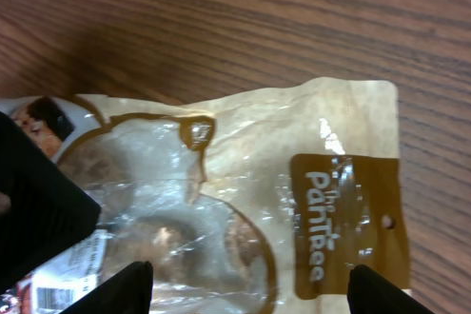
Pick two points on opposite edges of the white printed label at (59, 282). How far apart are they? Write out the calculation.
Physical size ≈ 4.3 cm
Endpoints: (31, 301), (103, 254)
Size in pixels = √((103 − 31)² + (301 − 254)²) = 86 px
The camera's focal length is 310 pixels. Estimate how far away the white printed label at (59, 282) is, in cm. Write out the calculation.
Depth = focal length × physical size / size in pixels = 310 × 4.3 / 86 = 15.5 cm
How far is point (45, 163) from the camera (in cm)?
11.4
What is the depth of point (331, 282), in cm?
16.8
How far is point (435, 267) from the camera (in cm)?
16.1
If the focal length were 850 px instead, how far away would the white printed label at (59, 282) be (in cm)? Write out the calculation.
Depth = focal length × physical size / size in pixels = 850 × 4.3 / 86 = 42.5 cm
